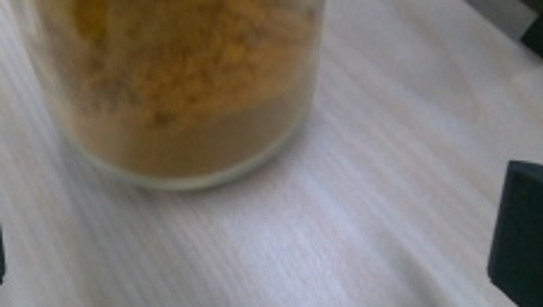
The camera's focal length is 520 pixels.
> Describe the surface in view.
It is a pale, greyish surface with a wood-grain look.
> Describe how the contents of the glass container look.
Mottled orange-brown, with a smoother brown layer below
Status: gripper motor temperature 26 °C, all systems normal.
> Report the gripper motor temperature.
The gripper motor temperature is 26 °C.
> Could you work out the distance between the spot at pixel (450, 161) and the spot at pixel (66, 46), in m?
That's roughly 0.10 meters.
> Which sits in front relative to the camera, the spot at pixel (467, 51) or the spot at pixel (210, 53)?
The nearer one is the spot at pixel (210, 53).
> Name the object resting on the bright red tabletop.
The tabletop is pale grey, not red; a glass container rests on it.
